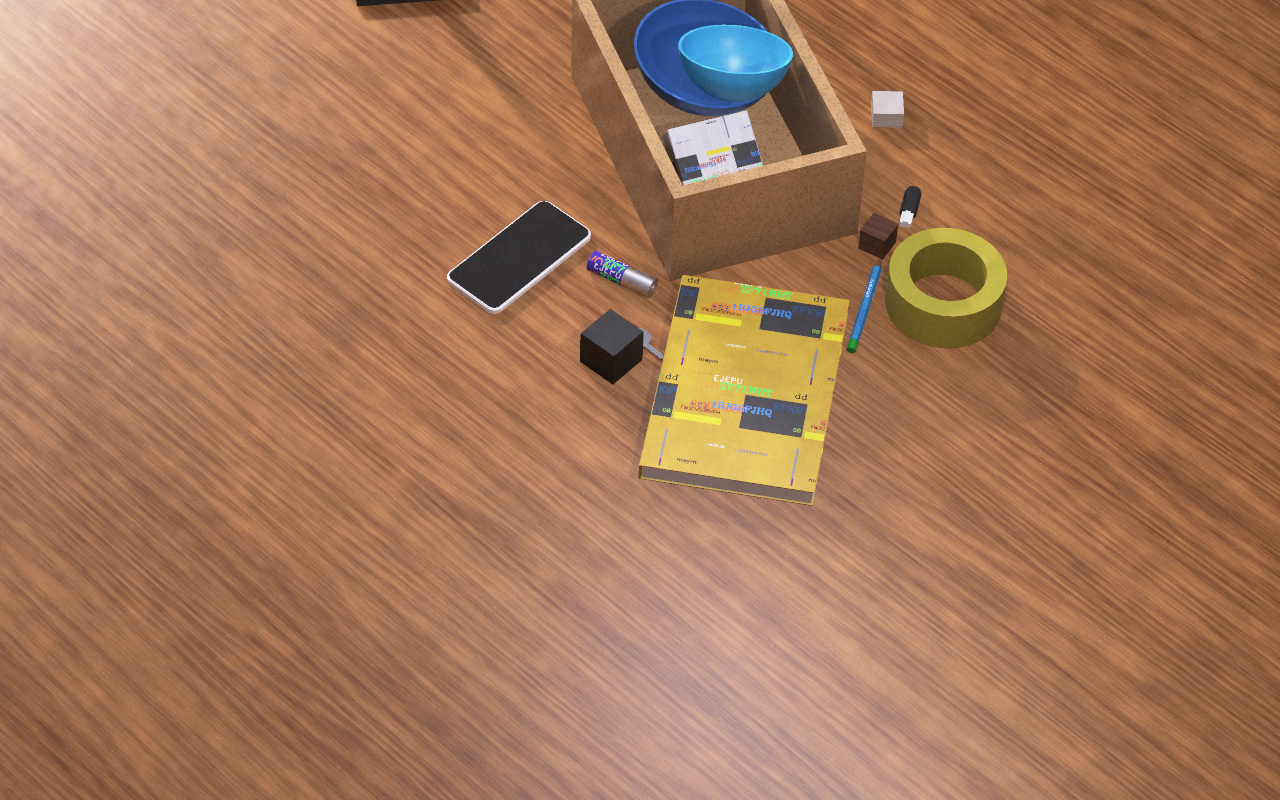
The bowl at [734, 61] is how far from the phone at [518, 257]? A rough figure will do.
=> 0.3 m
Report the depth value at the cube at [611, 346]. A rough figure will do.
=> 3.2 m
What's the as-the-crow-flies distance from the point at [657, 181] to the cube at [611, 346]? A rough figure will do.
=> 0.2 m
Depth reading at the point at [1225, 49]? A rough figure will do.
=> 3.6 m
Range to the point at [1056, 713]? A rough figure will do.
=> 3.0 m
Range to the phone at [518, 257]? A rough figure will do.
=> 3.3 m
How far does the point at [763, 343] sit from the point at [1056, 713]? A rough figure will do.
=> 0.5 m
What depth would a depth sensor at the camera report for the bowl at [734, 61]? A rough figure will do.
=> 3.4 m
